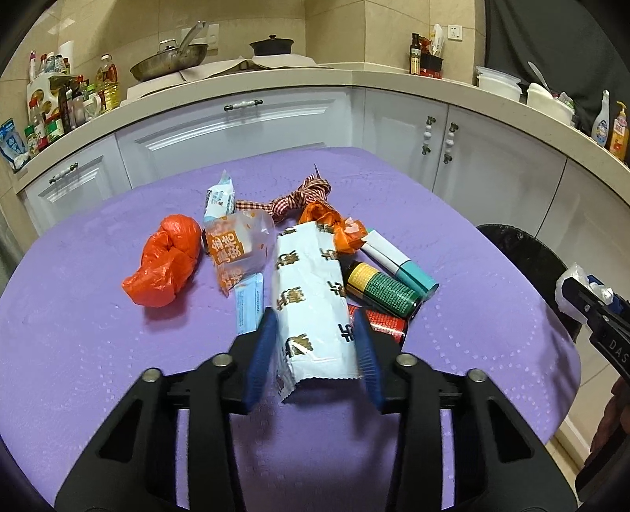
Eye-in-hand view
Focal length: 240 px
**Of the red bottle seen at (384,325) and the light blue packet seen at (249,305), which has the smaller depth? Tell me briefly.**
It's the red bottle.

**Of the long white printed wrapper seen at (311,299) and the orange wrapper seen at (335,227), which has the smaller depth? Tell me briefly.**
It's the long white printed wrapper.

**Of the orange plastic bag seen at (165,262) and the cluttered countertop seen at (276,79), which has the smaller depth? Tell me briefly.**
It's the orange plastic bag.

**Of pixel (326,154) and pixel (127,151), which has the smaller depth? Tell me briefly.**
It's pixel (326,154).

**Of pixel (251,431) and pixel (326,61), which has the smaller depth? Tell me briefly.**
It's pixel (251,431).

